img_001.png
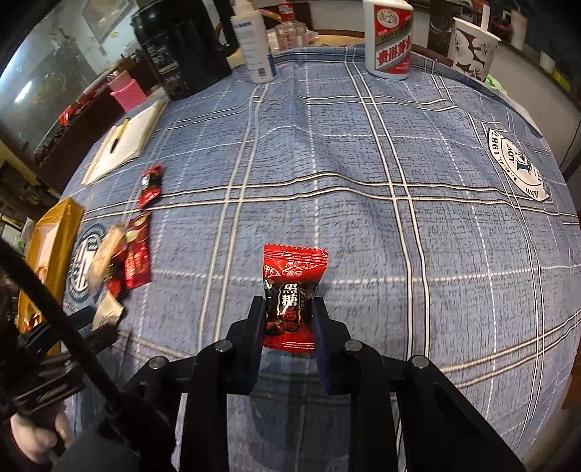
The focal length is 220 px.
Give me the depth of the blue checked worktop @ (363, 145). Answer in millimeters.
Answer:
198
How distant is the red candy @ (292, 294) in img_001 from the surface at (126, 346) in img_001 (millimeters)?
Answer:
178
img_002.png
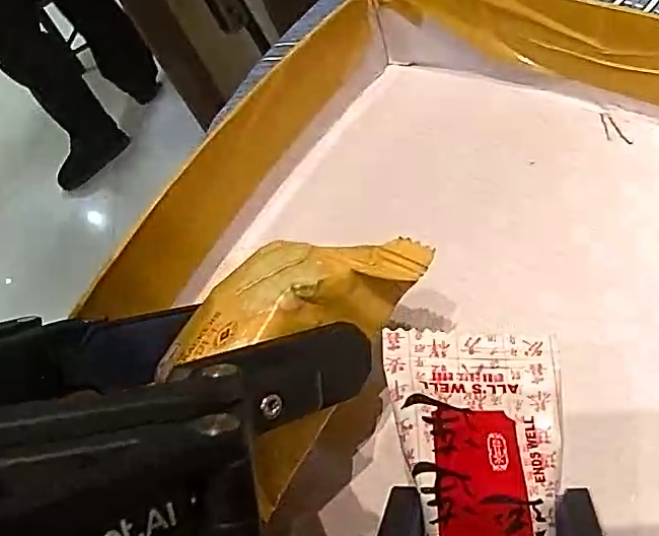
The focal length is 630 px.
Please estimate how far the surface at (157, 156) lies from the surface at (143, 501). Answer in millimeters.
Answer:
1706
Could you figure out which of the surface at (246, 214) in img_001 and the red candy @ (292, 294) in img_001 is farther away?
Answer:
surface at (246, 214) in img_001
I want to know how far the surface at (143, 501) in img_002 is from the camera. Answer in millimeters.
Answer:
79
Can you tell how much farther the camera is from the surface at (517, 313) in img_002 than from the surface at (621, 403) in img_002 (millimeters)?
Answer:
26
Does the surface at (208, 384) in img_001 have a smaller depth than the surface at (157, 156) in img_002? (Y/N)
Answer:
Y
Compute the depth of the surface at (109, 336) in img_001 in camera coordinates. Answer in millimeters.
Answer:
135
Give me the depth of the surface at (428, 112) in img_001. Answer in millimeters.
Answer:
207
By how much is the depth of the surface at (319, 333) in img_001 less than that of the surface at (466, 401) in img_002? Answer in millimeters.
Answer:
38
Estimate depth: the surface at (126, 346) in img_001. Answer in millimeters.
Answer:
157
